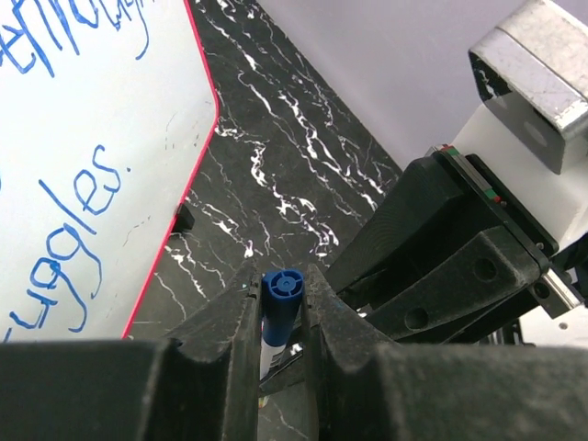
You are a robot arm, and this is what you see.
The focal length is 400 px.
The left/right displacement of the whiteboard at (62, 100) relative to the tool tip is 13 cm left.
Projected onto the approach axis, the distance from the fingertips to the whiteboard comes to 13 cm.
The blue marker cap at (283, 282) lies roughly 2 cm from the fingertips.
